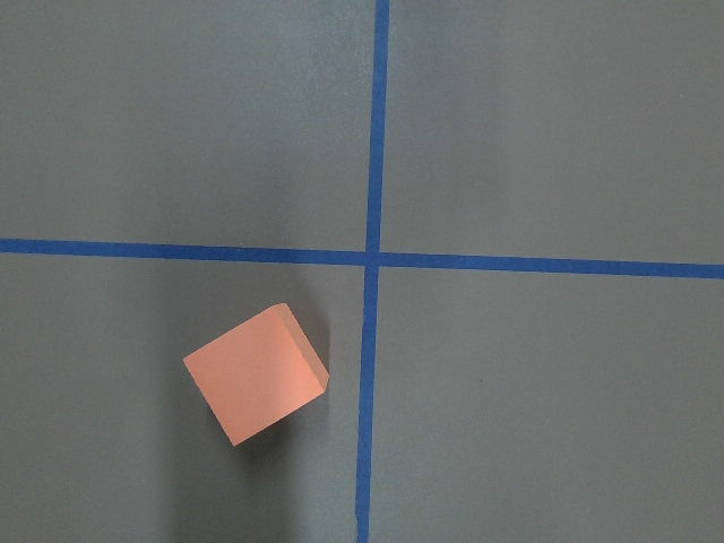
Q: For the log: distance between the point at 77,26 and the point at 628,283 (m)? No need to be exact.
A: 0.44 m
Q: Depth reading at the point at 541,414 (m)? No need to be exact.
A: 0.37 m
Q: distance from camera to the point at 77,26 (m)? No need to be exact.
A: 0.37 m
Q: depth from camera for the point at 694,249
Measure in m. No need to be exact.
A: 0.37 m
Q: the depth at the point at 628,283 (m)? No need to be exact.
A: 0.37 m
